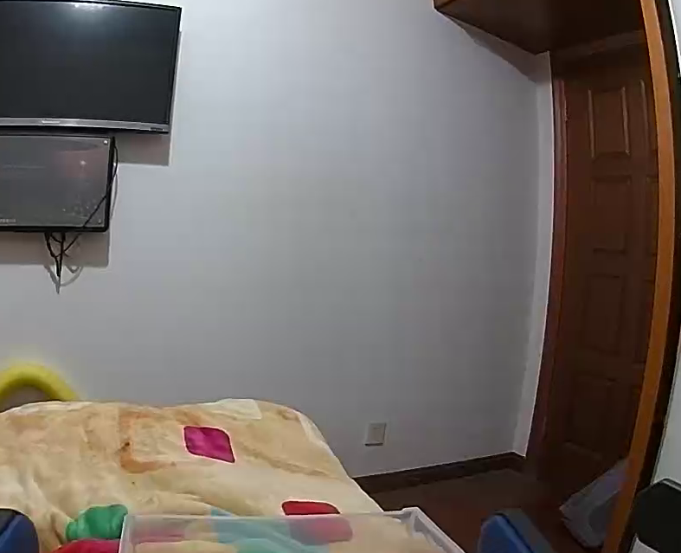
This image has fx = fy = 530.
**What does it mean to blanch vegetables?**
Boil them briefly, then cool them quickly.

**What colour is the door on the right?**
The door is brown.

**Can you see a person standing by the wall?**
No, nobody's there.

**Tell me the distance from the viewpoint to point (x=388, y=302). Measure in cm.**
197

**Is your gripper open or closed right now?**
My gripper looks open, with its two blue tips far apart.

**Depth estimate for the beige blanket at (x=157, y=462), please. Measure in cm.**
73

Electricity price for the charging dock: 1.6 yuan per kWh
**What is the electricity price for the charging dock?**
1.6 yuan per kWh

